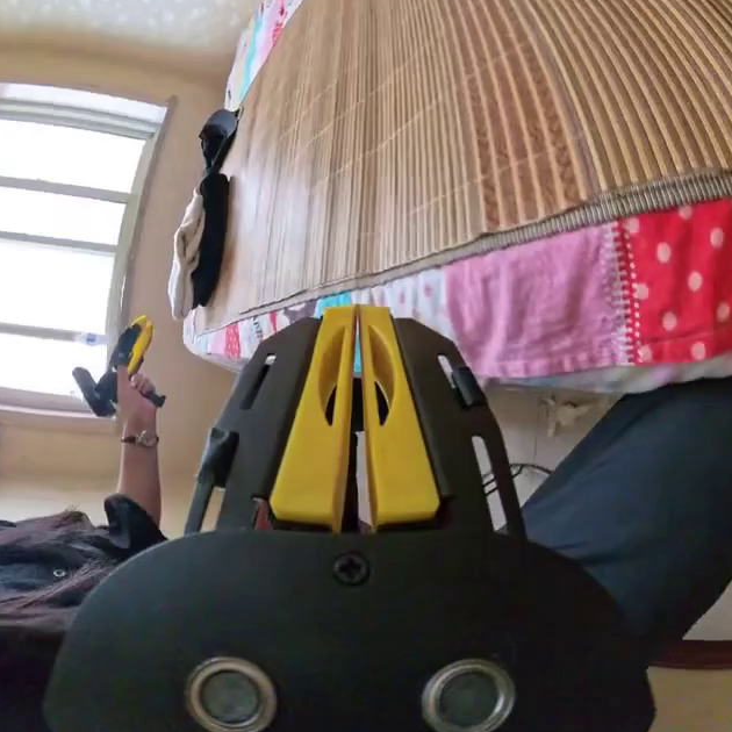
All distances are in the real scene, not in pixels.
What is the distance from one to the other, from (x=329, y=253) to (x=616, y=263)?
0.918 ft

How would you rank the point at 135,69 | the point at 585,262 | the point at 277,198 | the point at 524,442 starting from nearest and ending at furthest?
the point at 585,262 < the point at 277,198 < the point at 524,442 < the point at 135,69

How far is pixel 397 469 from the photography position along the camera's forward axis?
0.070m

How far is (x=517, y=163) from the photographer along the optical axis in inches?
6.44

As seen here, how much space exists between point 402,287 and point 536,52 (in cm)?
20.9

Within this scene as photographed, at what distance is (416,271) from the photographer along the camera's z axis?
242 mm

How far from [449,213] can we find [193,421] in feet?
5.642

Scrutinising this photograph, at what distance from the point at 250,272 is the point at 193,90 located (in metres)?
1.794

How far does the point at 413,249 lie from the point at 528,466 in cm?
71.2

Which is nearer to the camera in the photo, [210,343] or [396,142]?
[396,142]

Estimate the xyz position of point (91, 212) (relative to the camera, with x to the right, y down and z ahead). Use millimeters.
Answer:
(-1491, -775, 1231)

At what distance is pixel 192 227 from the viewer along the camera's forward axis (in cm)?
74.2

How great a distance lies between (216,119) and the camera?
854 millimetres

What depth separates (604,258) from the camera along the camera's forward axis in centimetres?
13.3

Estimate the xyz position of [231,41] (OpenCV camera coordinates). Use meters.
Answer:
(-0.712, -1.698, 1.067)

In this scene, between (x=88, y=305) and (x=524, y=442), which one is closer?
(x=524, y=442)

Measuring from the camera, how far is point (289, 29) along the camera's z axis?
530 millimetres

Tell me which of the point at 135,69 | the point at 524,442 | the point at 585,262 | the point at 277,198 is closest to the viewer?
the point at 585,262

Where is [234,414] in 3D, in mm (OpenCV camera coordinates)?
(-33, 13, 78)

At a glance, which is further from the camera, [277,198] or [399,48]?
[277,198]

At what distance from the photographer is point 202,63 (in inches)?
46.51

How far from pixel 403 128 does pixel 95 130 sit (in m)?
2.149

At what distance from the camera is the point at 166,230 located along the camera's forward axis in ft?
4.578
